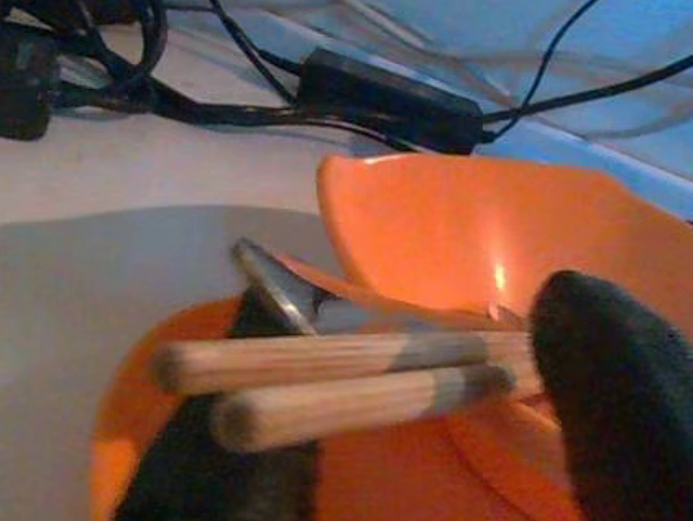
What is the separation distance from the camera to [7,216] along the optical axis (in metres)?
0.253

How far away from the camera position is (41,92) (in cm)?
29.7

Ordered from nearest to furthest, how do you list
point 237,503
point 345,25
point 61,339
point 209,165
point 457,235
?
point 237,503
point 61,339
point 457,235
point 209,165
point 345,25

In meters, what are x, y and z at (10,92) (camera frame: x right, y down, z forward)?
(-0.142, -0.071, 0.290)

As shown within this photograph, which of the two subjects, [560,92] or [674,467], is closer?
[674,467]

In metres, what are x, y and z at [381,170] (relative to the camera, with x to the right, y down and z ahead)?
(0.012, -0.029, 0.217)

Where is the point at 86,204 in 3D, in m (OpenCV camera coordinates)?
(-0.105, -0.023, 0.276)

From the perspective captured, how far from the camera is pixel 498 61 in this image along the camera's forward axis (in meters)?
0.481

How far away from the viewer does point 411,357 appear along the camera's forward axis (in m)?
0.084

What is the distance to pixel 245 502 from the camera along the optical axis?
2.43 inches

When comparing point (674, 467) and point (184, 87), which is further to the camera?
point (184, 87)

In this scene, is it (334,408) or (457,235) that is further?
(457,235)

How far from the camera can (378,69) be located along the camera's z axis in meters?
0.491

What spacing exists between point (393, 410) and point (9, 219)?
0.223 m

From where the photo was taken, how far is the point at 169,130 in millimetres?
359

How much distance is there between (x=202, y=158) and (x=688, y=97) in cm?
34.8

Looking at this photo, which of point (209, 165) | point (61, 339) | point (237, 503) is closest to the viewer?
point (237, 503)

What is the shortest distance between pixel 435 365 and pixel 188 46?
0.453 m

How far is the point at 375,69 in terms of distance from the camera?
48.9cm

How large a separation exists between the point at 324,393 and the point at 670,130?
19.42 inches

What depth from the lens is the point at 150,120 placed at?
14.29 inches

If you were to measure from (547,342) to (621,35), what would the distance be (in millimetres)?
433
